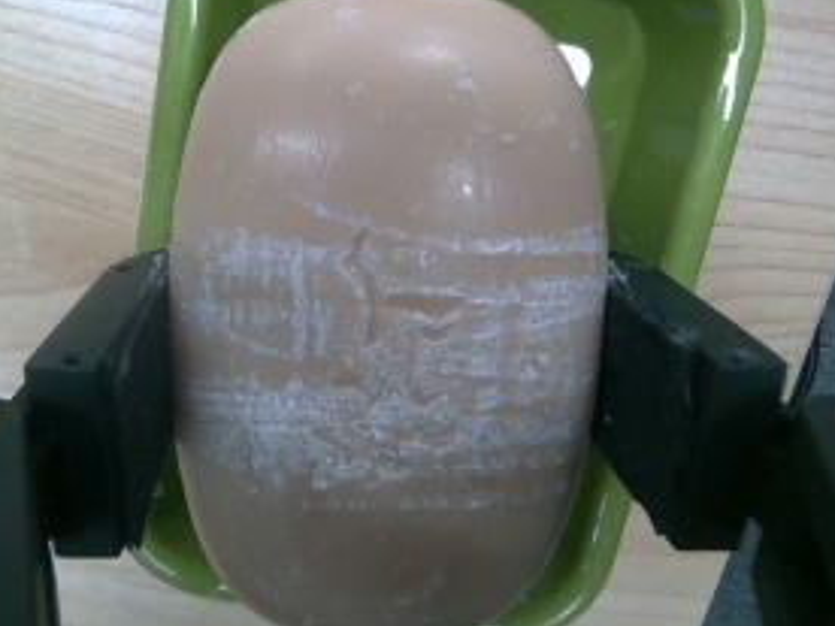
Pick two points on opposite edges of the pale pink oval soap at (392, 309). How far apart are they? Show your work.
Physical size ≈ 5.3 cm
Edges: (173, 309), (600, 309)
Size in the image = 600 − 173 = 427 px
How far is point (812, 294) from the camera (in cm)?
14.3
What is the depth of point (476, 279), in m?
0.07
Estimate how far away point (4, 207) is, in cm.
14.4
